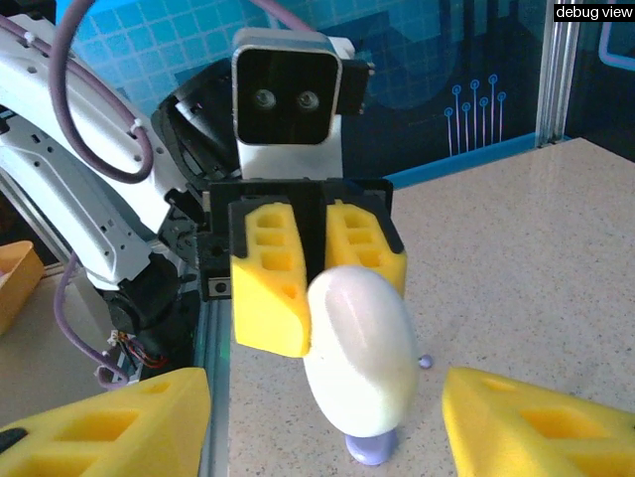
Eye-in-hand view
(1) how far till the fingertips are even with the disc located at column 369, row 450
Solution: Approx. 170 mm
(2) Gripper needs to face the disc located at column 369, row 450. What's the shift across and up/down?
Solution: Right 45 mm, then down 262 mm
